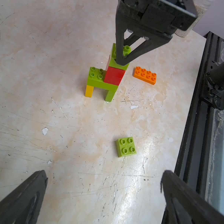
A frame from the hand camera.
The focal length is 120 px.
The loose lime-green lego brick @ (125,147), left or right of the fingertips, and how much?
My estimate is 1.9 inches to the right.
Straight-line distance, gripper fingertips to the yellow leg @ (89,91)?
Close to 7.9 inches.
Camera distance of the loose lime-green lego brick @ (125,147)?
Estimated at 9.5 inches.
